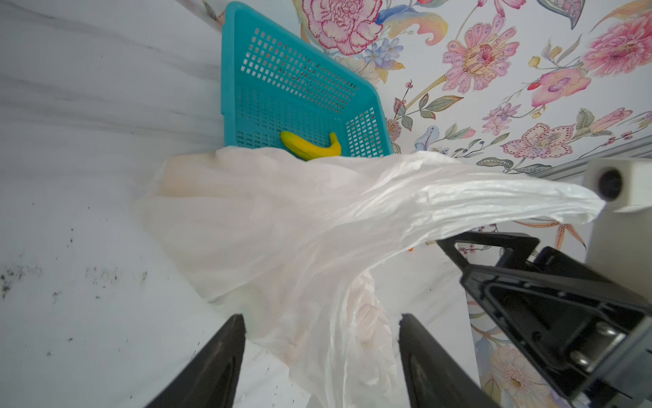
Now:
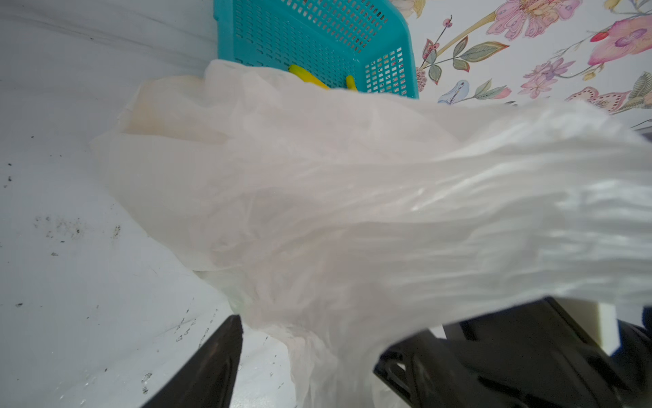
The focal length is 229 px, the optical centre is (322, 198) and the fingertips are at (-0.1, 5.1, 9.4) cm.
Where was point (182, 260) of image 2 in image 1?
[201, 291]
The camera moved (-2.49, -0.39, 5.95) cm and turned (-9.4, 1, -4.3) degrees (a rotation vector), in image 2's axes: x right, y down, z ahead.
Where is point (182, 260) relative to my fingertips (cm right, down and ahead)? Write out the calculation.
Same point in image 1: (201, 291)
Lens distortion: small, but non-square pixels can throw off triangulation
Depth ≈ 22.9 cm
Right of the camera ≈ -14.0 cm
Down from the camera ≈ 5.8 cm
From the fingertips = (right, down, depth) - fingertips = (-14.0, 5.8, 22.9) - (-0.1, 5.1, 9.4) = (-13.9, 0.7, 13.5) cm
Is that point where the fingertips would close? no
